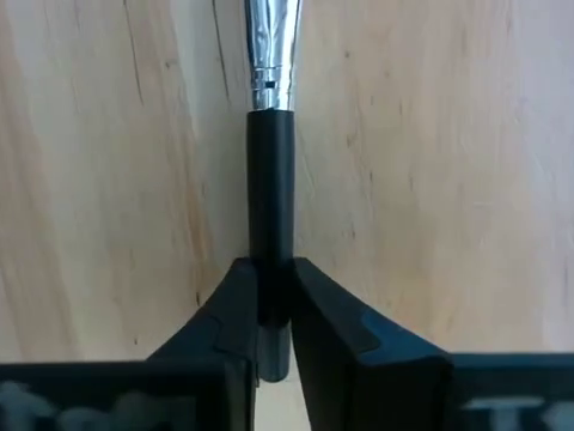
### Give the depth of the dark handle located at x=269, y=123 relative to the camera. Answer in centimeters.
approx. 9.1 centimeters

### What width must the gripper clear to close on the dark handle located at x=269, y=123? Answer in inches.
approx. 0.4 inches

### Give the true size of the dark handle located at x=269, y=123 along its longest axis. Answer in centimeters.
approx. 6.8 centimeters

